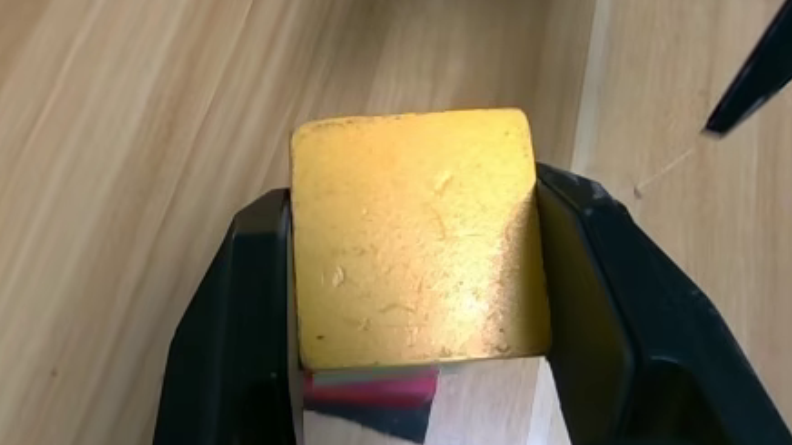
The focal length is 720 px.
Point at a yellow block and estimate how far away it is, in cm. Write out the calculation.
Position in the image: (416, 226)
Edges: (410, 114), (426, 362)
Size in pixels = √((426 - 410)² + (362 - 114)²) = 249 px
Physical size ≈ 4.0 cm
Depth = focal length · physical size / size in pixels = 720 · 4.0 / 249 = 11.6 cm
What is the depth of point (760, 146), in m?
0.28
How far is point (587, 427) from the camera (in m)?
0.10
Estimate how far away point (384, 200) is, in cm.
11.7
